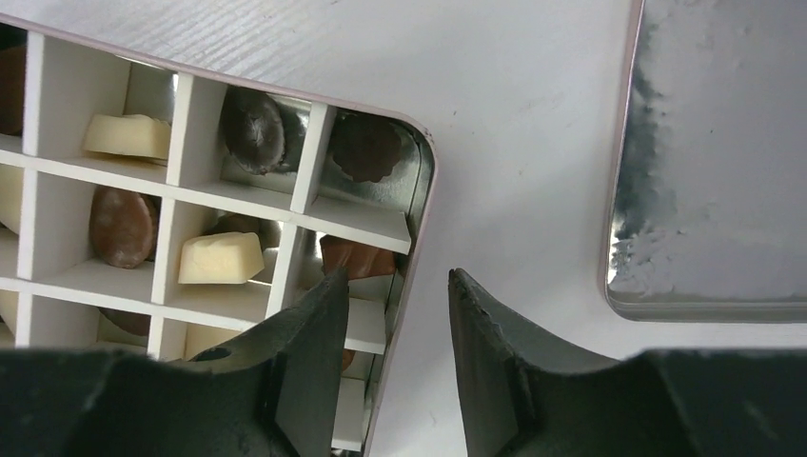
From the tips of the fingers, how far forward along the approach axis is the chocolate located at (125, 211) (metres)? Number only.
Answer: 0.033
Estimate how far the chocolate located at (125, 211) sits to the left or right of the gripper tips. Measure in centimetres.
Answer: left 11.5
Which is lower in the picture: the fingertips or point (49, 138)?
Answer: the fingertips
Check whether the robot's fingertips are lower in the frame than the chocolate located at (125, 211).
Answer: yes
